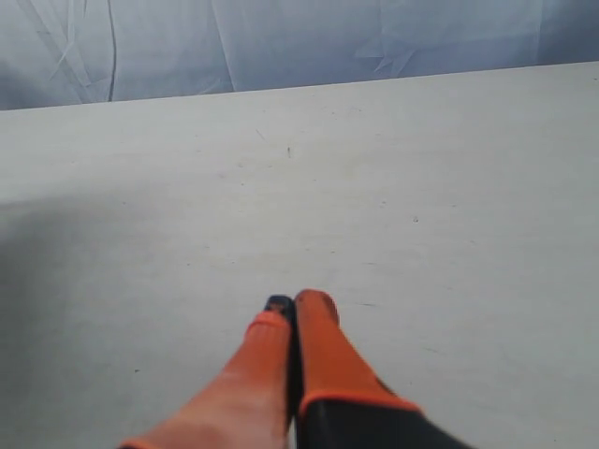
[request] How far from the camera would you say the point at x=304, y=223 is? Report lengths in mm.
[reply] 427 millimeters
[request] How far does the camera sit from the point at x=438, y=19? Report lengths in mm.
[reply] 675 millimeters
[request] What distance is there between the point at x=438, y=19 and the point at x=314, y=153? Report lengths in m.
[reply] 0.319 meters
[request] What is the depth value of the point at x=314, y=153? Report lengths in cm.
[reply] 52.4 centimeters
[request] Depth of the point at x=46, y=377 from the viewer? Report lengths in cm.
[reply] 32.9 centimeters
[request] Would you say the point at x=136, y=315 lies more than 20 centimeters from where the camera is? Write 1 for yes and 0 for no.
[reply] 1
